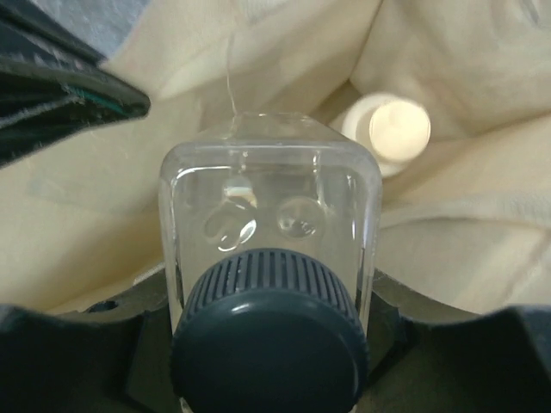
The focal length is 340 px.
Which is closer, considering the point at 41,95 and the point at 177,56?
the point at 41,95

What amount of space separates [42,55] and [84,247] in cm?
13.2

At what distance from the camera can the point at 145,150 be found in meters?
0.202

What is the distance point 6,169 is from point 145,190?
0.077 metres

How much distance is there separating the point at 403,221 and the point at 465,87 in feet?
0.350

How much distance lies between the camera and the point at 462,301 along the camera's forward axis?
164 millimetres

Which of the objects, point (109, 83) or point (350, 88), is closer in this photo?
point (109, 83)

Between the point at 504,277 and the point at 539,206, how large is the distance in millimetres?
39

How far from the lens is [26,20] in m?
0.099

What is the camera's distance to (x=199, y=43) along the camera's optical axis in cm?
14.9

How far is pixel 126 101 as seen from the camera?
138mm

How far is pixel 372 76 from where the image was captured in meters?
0.323

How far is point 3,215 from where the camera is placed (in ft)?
0.515

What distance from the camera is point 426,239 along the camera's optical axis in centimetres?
21.1

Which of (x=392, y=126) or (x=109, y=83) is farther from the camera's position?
(x=392, y=126)

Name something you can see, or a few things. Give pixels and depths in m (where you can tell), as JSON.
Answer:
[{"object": "clear bottle", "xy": [269, 215]}, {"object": "cream bottle", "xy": [392, 129], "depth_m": 0.251}]

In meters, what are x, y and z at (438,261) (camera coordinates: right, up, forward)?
(0.093, -0.031, 0.191)

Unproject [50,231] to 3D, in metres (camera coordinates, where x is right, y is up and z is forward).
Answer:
(-0.121, -0.013, 0.179)
